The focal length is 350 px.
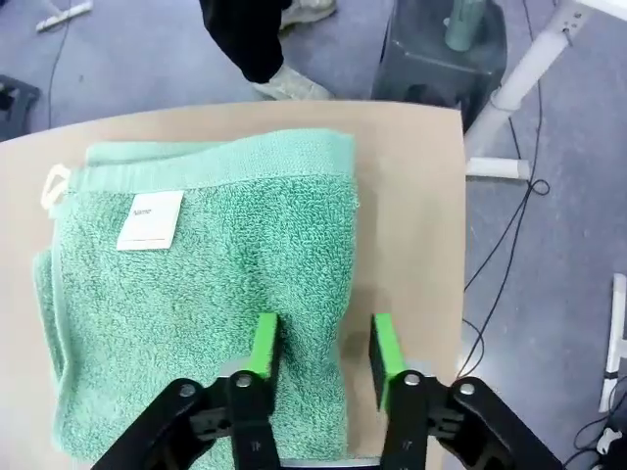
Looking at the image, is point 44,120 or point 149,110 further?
point 44,120

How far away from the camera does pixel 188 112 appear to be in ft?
0.63

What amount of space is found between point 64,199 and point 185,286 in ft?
0.31

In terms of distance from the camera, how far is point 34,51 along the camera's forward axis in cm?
138.3

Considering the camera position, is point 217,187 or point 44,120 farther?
point 44,120

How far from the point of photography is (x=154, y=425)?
8.4cm

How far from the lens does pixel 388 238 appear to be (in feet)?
0.56

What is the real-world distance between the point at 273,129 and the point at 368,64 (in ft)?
3.59

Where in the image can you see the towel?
(207, 295)

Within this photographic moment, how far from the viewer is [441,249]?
6.52 inches

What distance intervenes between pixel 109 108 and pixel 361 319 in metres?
1.49

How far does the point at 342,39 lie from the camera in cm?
112.5

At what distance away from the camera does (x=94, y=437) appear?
0.468 ft

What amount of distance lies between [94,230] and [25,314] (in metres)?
0.12

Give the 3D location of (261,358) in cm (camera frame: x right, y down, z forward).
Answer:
(-1.8, 4.0, 11.7)

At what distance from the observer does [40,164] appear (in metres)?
0.20

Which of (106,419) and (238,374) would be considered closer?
(238,374)

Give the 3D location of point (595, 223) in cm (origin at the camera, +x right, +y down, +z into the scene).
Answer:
(96.7, -6.3, 95.3)
